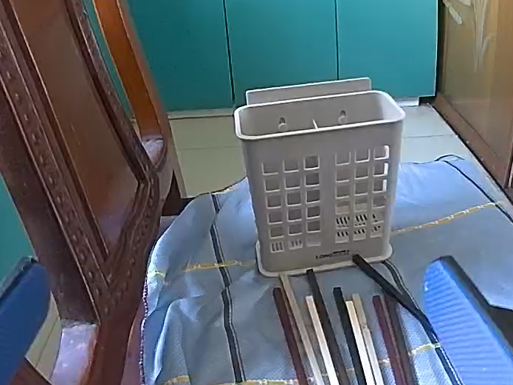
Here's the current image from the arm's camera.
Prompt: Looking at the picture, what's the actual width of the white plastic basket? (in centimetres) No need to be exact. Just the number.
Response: 13

